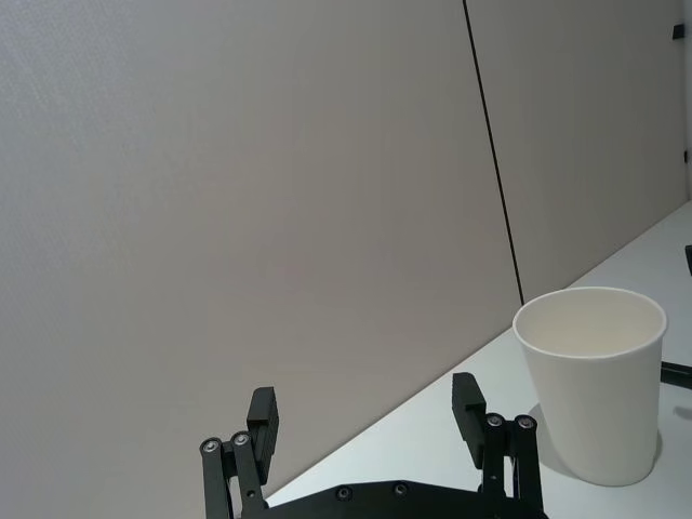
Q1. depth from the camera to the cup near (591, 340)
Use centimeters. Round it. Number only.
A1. 31

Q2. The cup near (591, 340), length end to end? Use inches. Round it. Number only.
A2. 5

